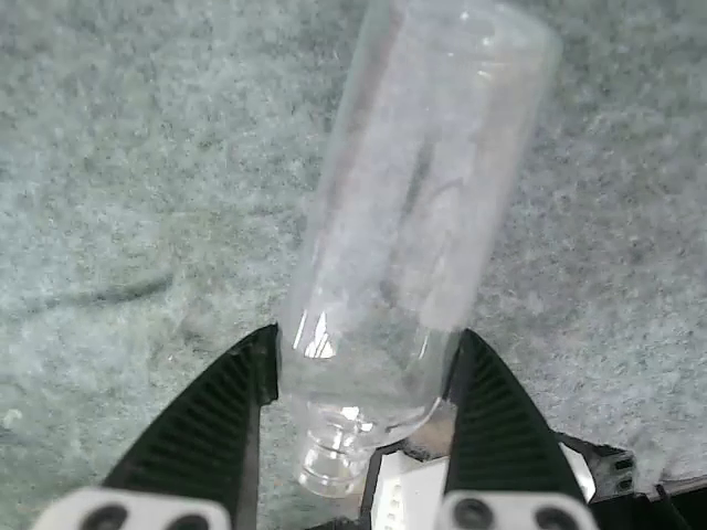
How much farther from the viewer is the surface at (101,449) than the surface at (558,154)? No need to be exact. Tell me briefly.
Just about 70mm.

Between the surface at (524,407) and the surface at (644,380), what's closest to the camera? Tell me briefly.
The surface at (524,407) sits closer.

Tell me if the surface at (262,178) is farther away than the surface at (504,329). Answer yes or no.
no

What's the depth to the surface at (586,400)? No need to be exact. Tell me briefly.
Maybe 225mm.

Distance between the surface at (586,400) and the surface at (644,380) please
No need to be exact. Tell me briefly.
I'd say 26mm.

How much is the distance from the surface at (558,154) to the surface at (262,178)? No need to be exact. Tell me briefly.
roughly 98mm

